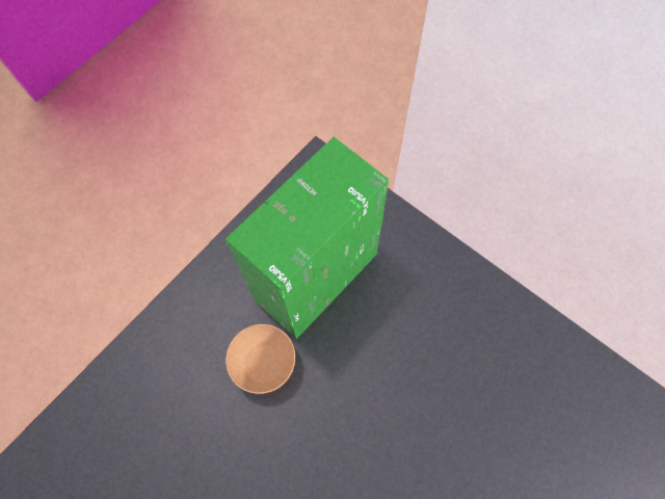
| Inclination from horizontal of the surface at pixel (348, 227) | 89 degrees |
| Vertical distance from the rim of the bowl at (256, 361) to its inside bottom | 1.5 inches |
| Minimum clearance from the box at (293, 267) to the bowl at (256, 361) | 0.4 inches |
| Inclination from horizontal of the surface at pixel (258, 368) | 0 degrees |
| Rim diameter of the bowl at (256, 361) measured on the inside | 3.6 inches |
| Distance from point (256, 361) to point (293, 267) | 9.8 inches |
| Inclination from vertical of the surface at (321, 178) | 90 degrees |
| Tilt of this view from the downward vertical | 22 degrees |
